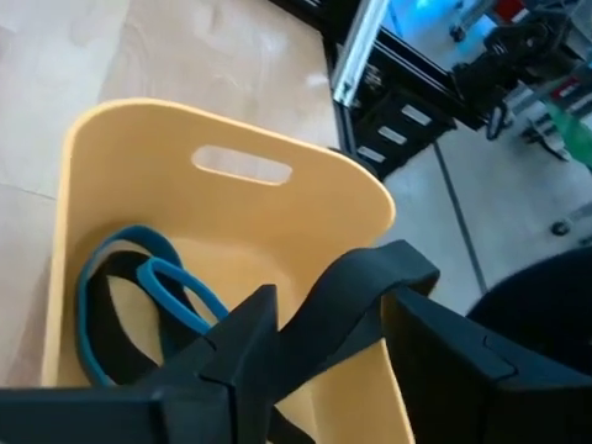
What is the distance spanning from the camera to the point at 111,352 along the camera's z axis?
14.1 cm

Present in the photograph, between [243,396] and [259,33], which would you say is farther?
[259,33]

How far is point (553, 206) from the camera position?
327.8cm

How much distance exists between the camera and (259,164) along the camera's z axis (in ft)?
0.899

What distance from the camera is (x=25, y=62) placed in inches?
8.20

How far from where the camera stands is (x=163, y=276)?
0.175 meters

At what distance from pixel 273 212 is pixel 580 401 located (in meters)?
0.163

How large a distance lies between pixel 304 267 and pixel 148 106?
12.1 cm

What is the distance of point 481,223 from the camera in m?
2.374

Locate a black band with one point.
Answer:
[116,326]

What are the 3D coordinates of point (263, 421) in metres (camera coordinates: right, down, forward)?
(-0.007, 0.041, 0.081)

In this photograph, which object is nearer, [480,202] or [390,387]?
[390,387]

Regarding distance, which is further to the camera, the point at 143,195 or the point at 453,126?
the point at 453,126

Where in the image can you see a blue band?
(183,296)

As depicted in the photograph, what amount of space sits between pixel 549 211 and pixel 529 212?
1.365 ft

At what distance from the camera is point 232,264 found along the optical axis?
0.216 m

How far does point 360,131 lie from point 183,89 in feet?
1.082

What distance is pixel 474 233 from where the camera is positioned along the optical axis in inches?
88.90

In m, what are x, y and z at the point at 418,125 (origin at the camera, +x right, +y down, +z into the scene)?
(0.167, -0.132, 0.547)
